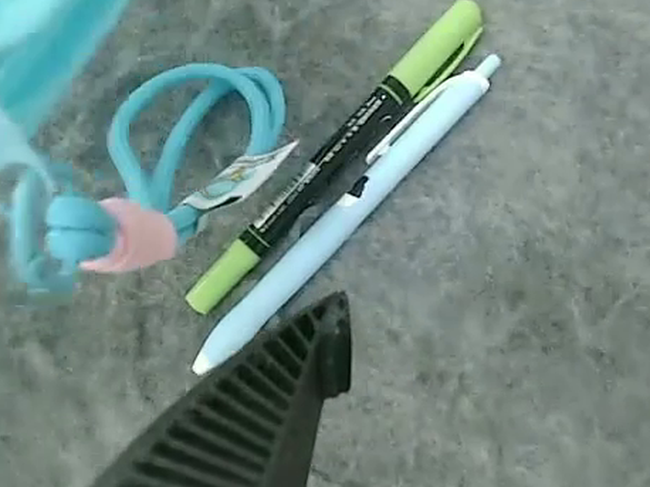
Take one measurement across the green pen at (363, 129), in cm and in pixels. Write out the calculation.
True size ≈ 14.4 cm
Opposite edges: (192, 307), (480, 9)
Size in pixels = √((480 - 192)² + (307 - 9)²) = 414 px
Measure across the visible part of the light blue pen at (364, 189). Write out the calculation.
True size ≈ 14.8 cm
Opposite edges: (193, 371), (492, 55)
Size in pixels = √((492 - 193)² + (371 - 55)²) = 435 px
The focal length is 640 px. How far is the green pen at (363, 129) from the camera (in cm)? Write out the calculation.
Distance from the camera = focal length × true size / size in pixels = 640 × 14.4 / 414 = 22.3 cm
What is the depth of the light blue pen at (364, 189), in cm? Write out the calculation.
Distance from the camera = focal length × true size / size in pixels = 640 × 14.8 / 435 = 21.8 cm
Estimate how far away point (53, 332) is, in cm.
20.9
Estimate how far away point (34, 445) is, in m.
0.202
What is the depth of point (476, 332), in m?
0.214
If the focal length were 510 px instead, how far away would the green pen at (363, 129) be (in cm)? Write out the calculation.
Distance from the camera = focal length × true size / size in pixels = 510 × 14.4 / 414 = 17.7 cm
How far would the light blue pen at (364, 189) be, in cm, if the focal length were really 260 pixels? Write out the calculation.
Distance from the camera = focal length × true size / size in pixels = 260 × 14.8 / 435 = 8.8 cm
